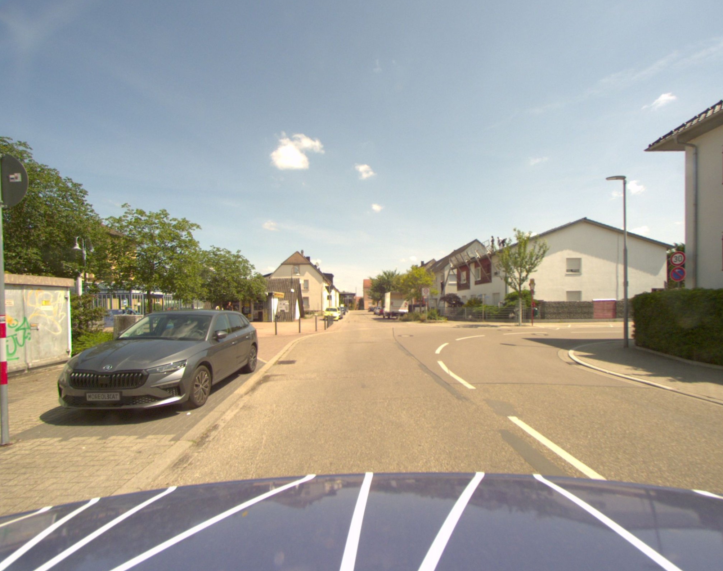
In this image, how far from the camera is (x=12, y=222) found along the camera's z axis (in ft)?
52.6

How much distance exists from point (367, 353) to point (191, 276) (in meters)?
11.4

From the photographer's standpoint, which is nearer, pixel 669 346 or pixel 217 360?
pixel 217 360

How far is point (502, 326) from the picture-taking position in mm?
22423

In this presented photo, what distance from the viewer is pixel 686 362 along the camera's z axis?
8.30 metres

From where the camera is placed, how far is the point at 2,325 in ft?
22.2

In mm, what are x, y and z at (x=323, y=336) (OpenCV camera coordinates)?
(-1908, 2646, 16538)

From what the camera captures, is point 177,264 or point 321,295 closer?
point 177,264

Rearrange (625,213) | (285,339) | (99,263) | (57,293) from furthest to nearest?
(99,263)
(285,339)
(625,213)
(57,293)

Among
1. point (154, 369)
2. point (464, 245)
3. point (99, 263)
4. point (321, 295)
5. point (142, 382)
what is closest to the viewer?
point (142, 382)

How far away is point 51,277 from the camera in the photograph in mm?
16881

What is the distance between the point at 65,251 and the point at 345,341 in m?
14.8

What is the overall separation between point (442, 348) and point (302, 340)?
6635mm

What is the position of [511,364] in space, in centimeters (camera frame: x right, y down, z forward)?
(423, 224, 900)

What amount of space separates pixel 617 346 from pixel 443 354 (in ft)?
25.5

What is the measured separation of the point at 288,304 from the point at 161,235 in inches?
561

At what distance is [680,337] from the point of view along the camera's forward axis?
28.2 feet

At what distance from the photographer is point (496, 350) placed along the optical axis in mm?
11711

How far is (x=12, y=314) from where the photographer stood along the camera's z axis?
22.8 feet

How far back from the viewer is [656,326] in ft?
32.3

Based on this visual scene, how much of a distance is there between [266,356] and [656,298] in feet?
40.8

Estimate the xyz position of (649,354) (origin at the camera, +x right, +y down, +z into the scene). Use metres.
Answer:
(9.39, 2.26, 10.29)

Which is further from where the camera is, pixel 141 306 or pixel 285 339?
pixel 141 306
